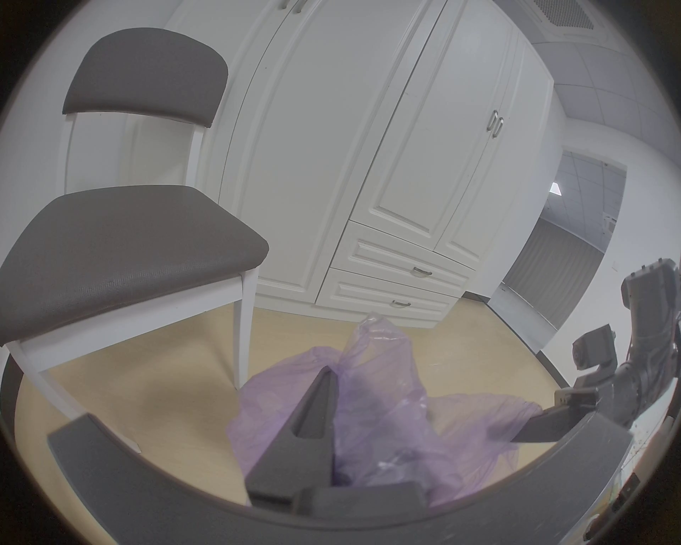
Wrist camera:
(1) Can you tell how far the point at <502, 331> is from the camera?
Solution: 151.3 cm
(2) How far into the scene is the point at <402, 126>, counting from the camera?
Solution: 44.4 cm
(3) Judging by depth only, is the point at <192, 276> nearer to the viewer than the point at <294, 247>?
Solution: Yes
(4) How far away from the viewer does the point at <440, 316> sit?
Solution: 99.6 cm
